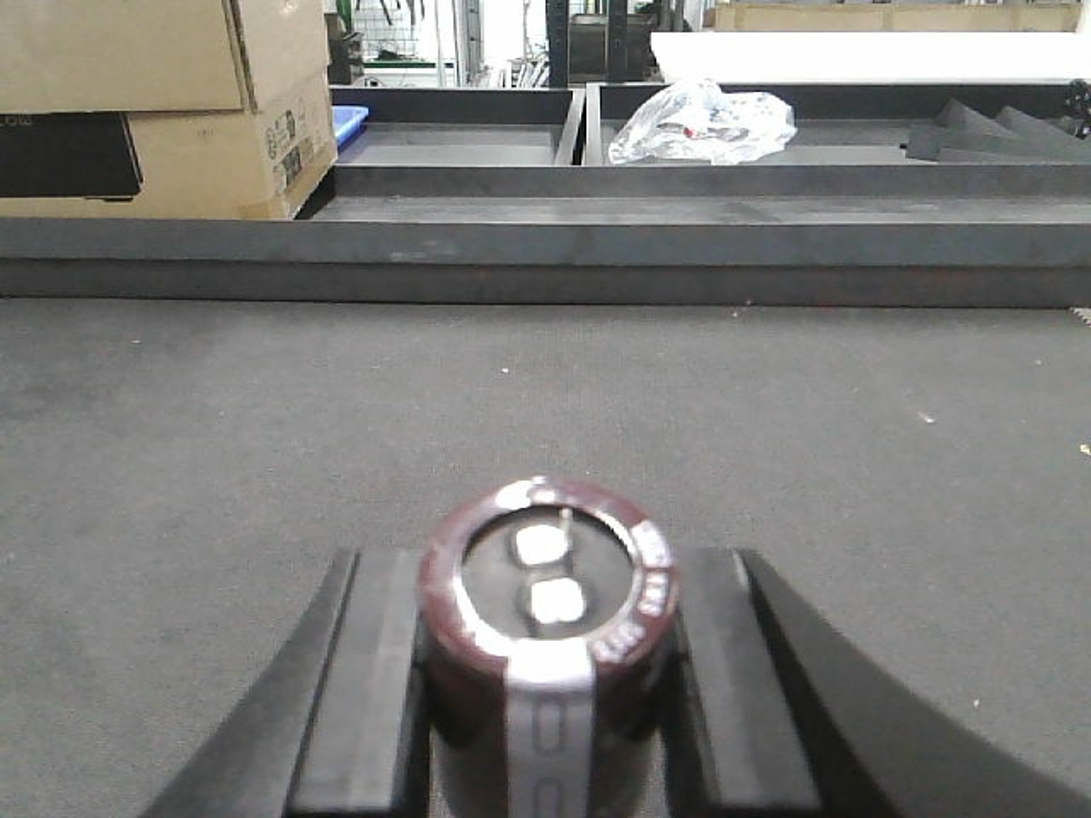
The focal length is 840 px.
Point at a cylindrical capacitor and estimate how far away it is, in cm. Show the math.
Pixel: (548, 587)
Edge pixels: (428, 647), (670, 647)
Apparent size = 670 - 428 = 242 px
Physical size: about 2.6 cm
Distance from the camera = focal length * physical size / apparent size = 840 * 2.6 / 242 = 9.0 cm
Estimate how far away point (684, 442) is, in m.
0.598
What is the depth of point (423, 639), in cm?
9.1
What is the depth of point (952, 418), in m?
0.628
